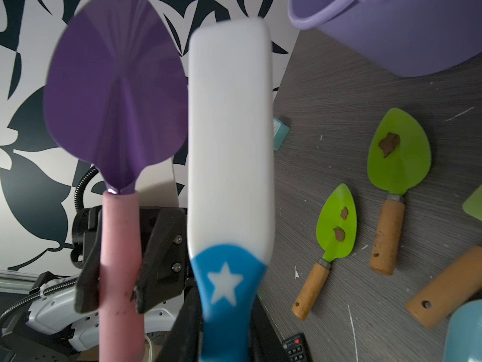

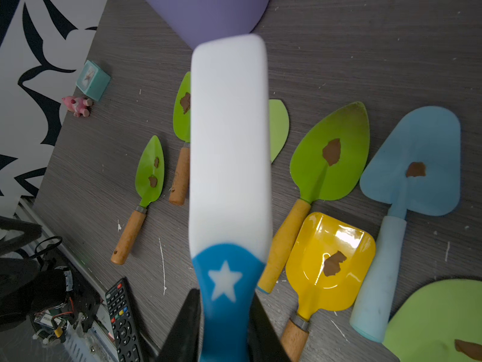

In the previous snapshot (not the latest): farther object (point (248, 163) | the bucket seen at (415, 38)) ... The bucket seen at (415, 38).
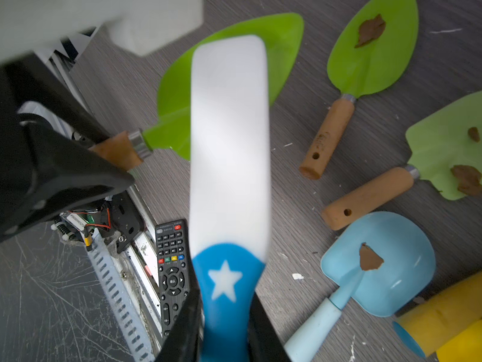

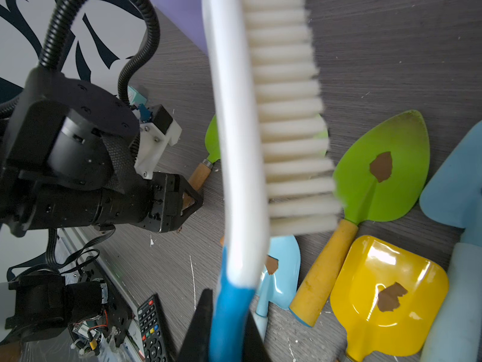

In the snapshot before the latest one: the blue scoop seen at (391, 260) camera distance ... 20 cm.
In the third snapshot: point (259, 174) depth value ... 8 cm.
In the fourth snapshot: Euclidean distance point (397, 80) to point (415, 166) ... 9 cm.
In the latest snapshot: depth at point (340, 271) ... 20 cm.
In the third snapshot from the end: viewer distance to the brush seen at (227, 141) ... 8 cm.
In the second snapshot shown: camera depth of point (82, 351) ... 33 cm.
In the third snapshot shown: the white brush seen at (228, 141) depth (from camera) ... 8 cm.
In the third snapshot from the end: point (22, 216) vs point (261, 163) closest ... Point (261, 163).
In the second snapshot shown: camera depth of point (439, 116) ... 19 cm.
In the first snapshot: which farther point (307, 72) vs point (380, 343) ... Point (307, 72).
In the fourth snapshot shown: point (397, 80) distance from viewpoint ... 23 cm.
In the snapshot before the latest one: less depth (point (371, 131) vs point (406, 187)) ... Point (406, 187).
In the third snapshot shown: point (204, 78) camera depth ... 9 cm.
